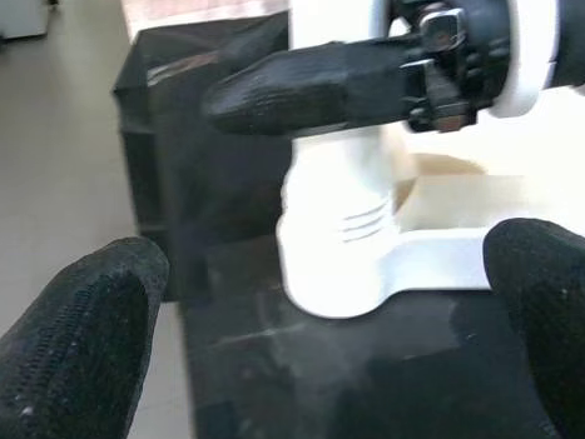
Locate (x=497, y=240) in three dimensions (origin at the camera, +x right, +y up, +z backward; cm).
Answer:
(4.0, -0.4, -9.9)

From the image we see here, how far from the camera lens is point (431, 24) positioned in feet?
0.529

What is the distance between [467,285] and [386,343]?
1.97 inches

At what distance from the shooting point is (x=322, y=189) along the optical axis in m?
0.214

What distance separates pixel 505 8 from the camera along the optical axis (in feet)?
0.522

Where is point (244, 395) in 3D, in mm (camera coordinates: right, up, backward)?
(-19, -73, -215)

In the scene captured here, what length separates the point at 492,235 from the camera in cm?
10.2

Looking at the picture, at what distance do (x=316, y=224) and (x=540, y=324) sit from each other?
146 millimetres

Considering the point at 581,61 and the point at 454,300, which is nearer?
the point at 581,61

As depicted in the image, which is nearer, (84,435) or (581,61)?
(84,435)

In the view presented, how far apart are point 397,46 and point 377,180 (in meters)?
0.064

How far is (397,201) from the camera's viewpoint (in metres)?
0.263

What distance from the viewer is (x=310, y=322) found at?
24.5cm

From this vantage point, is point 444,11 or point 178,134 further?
point 178,134

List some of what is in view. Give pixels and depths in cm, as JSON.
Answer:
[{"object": "corner socket", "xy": [338, 259], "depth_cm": 22.8}]

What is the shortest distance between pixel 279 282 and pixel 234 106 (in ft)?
0.386

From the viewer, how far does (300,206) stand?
8.89 inches

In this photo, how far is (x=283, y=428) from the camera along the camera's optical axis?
0.664 feet
